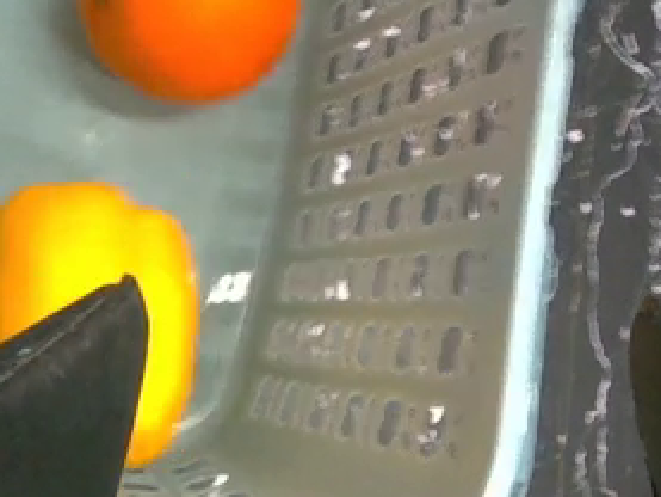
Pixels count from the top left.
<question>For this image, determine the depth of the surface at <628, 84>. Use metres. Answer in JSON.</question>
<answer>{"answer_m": 0.472}</answer>
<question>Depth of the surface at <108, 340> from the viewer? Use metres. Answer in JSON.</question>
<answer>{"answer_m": 0.129}</answer>
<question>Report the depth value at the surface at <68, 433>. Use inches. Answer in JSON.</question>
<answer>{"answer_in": 4.5}</answer>
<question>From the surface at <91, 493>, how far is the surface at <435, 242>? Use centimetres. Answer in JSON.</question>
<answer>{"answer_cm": 16.9}</answer>
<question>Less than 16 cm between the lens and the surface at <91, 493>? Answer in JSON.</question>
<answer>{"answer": true}</answer>
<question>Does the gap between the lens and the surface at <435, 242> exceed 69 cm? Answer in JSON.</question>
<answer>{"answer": false}</answer>
